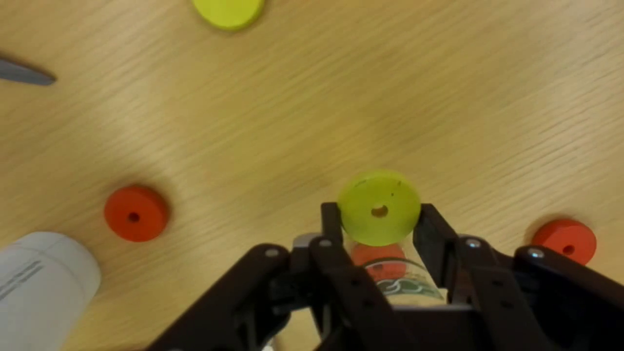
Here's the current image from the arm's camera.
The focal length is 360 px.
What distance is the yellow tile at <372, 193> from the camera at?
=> 15.6 cm
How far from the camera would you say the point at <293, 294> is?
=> 11.8 cm
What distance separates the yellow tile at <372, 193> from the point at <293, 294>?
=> 5.9 cm
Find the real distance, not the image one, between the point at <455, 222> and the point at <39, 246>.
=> 26.0 cm
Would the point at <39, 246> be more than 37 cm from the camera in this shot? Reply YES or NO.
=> NO
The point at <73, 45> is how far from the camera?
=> 19.3 cm
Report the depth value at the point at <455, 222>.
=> 23.4 cm
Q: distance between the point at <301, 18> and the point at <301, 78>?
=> 3.1 cm
